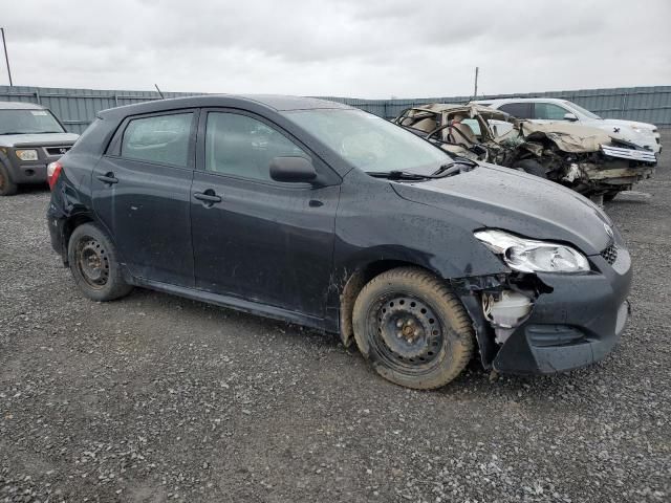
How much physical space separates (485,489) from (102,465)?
176 centimetres

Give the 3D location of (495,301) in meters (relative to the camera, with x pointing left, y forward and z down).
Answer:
(-0.83, 2.67, 0.26)

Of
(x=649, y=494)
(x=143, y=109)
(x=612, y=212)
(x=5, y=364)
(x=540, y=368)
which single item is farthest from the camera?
(x=612, y=212)

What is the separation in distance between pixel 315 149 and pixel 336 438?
5.57 ft

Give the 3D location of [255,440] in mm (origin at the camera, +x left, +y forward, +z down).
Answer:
(405, 2588, 954)

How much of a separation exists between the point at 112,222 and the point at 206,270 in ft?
3.32

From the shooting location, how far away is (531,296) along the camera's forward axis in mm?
2645

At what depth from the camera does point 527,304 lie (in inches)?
104

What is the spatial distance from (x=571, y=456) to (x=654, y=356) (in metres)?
1.36

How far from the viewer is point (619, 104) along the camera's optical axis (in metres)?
23.1

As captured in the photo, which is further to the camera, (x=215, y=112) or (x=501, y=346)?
(x=215, y=112)

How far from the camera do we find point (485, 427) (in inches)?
105

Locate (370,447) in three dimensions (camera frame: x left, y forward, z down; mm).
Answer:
(-172, 2518, 965)

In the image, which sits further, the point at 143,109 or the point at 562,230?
the point at 143,109

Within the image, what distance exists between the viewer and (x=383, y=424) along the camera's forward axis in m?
2.70

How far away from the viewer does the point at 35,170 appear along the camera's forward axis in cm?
981

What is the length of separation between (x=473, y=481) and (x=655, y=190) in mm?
10141

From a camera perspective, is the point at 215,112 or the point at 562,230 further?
the point at 215,112

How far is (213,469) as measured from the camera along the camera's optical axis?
2.38 m

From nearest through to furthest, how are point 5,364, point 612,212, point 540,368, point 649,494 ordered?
1. point 649,494
2. point 540,368
3. point 5,364
4. point 612,212

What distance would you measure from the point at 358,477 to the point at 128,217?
8.80ft

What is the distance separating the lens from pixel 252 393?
3012mm

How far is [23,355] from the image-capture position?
3533 mm
